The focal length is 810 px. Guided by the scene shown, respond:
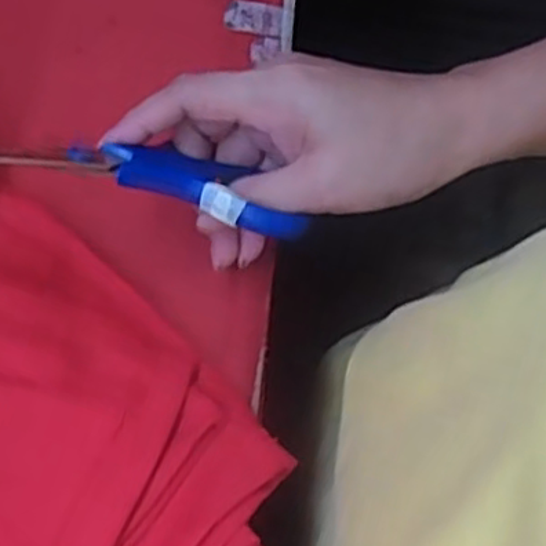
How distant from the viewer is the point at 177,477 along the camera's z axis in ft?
1.130

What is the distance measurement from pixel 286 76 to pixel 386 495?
0.160 m

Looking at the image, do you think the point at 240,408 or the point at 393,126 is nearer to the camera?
the point at 393,126

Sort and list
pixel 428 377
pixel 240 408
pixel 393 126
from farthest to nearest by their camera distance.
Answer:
pixel 240 408 > pixel 393 126 > pixel 428 377

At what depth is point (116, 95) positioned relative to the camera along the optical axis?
1.386ft

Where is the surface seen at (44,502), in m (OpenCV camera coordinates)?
(-0.094, 0.095, 0.322)

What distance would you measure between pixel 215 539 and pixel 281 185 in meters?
0.151

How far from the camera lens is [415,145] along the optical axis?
33.1cm

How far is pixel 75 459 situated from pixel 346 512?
11.4cm

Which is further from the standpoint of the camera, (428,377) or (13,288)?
(13,288)

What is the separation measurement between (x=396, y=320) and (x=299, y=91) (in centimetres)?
9.4

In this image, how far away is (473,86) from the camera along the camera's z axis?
34.3 cm

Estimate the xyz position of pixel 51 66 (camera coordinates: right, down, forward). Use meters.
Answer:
(-0.117, -0.109, 0.426)

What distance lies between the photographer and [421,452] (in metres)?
0.254

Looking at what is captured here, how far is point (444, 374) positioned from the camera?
0.846ft

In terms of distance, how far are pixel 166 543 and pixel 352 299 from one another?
268 mm

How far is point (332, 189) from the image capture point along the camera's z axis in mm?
329

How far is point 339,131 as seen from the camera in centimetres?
32.1

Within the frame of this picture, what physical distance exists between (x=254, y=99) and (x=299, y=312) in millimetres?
264

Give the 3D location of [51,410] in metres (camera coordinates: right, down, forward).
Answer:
(-0.093, 0.058, 0.330)

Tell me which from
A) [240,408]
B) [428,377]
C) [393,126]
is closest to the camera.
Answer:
[428,377]

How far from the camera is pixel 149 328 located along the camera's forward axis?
369mm
